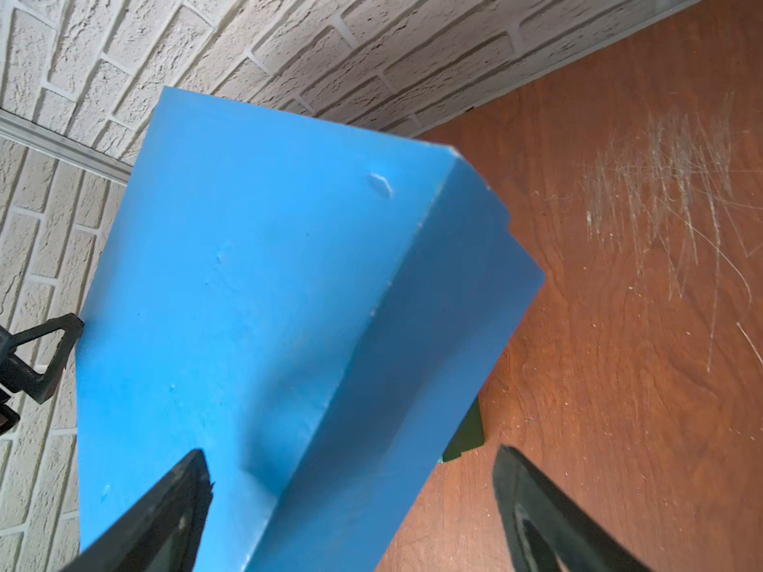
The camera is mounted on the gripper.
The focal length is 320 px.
Relative to the TCP, is the blue box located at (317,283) off to the right? Answer in JSON.
=> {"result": false}
How far forward must the end effector still travel before its fingertips draw level with the blue box? In meters, please. Answer in JSON.
=> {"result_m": 0.027}
up or down in the picture so the gripper points at the blue box
Answer in JSON.
=> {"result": "up"}
